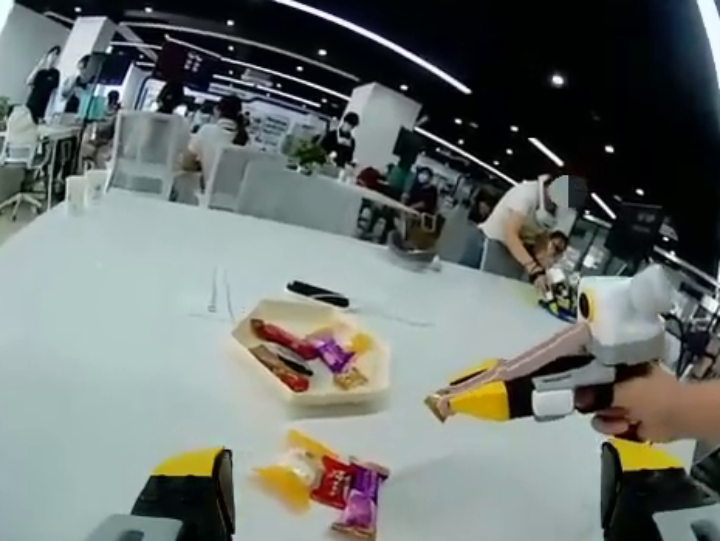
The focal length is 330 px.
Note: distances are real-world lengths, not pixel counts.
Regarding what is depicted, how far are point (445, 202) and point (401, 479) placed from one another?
5.263 metres

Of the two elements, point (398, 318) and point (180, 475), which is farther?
point (398, 318)

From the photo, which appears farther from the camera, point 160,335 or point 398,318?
point 398,318

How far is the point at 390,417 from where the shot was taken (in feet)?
1.189

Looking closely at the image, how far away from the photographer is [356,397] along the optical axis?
13.73 inches

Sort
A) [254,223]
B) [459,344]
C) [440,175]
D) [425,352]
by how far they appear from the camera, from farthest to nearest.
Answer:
[440,175] → [254,223] → [459,344] → [425,352]

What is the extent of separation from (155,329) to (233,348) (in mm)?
110

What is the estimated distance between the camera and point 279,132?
18.455ft

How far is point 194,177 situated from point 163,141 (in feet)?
1.188

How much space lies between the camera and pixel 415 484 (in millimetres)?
270

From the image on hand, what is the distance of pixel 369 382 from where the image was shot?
402 mm

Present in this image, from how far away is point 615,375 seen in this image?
7.14 inches

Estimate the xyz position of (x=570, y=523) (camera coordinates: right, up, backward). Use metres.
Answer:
(0.228, -0.287, -0.230)

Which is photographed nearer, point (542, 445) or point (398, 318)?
point (542, 445)

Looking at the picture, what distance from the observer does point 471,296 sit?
3.263ft

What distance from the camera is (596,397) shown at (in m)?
0.182

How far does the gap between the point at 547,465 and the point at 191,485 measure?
0.438 meters

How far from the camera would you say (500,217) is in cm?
148.8

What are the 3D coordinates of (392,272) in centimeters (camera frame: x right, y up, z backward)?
(9.4, -0.4, -95.3)

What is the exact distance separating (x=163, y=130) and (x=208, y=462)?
2.095 meters

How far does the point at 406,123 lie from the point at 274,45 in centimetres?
276.6

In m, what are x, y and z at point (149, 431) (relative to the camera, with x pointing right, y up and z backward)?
(-0.198, -0.136, -0.226)

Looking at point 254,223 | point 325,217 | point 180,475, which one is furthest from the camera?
point 325,217
